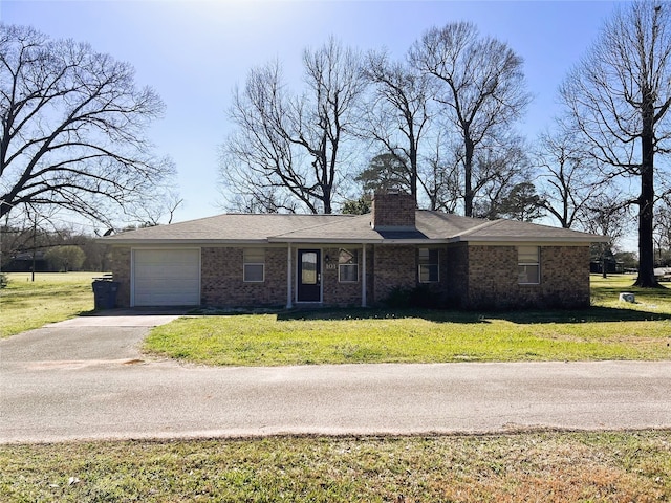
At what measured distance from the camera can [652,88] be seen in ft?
80.5

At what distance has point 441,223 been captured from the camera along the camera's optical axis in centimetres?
1808

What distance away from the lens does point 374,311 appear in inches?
577

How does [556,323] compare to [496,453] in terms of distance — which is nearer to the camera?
[496,453]

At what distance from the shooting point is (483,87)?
110 ft

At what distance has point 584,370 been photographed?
6.86m

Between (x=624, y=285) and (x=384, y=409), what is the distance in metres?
29.2

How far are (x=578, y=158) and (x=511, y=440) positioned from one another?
27864mm

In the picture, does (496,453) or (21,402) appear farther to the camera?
(21,402)

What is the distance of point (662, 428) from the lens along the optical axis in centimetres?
462

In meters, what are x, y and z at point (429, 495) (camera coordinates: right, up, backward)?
(0.71, -1.84, -3.42)

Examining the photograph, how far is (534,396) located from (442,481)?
8.36 ft

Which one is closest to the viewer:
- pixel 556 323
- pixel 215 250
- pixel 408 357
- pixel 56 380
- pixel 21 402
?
pixel 21 402

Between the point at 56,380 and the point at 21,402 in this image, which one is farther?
the point at 56,380

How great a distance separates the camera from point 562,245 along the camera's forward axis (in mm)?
15078

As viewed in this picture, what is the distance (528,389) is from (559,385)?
52cm

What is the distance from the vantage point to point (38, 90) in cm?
2753

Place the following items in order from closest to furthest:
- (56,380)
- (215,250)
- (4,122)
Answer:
1. (56,380)
2. (215,250)
3. (4,122)

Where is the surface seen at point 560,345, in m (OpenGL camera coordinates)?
(4.41, -1.84, -8.91)

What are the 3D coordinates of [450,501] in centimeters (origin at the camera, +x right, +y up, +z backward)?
(84, -184, -334)

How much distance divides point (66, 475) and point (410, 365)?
487cm

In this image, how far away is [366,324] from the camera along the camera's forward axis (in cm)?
1177

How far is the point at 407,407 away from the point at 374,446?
3.71 feet
